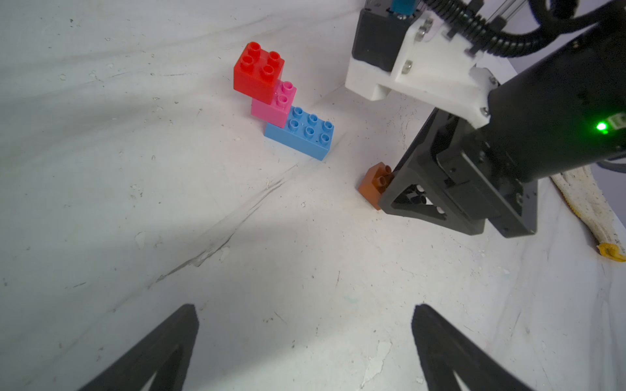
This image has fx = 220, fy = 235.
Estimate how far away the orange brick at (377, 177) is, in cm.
20.9
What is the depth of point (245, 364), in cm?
14.4
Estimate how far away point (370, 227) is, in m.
0.217
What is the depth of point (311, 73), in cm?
27.5
